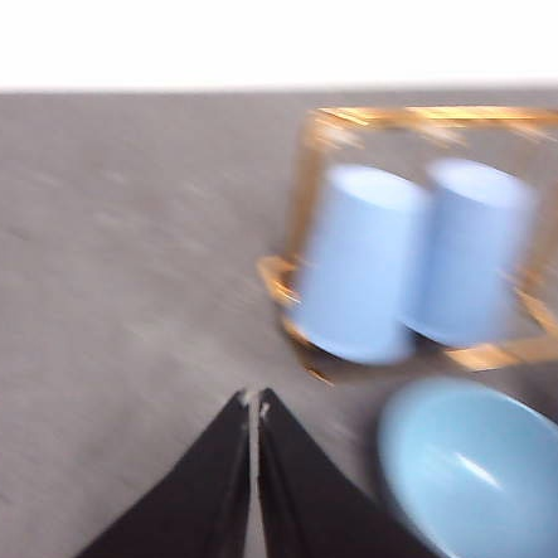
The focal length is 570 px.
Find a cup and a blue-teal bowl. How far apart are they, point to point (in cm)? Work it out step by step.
Cup: pixel (363, 246), depth ≈ 35.7 cm
Blue-teal bowl: pixel (489, 481), depth ≈ 36.4 cm
Offset across the image ≈ 17.0 cm
Depth offset = 36.4 - 35.7 = 0.7 cm
Distance = √(offset across the image² + depth offset²) = √(17.0² + 0.7²) = 17.0 cm
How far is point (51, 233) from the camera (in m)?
0.519
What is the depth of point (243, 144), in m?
0.673
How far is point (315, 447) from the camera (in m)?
0.095
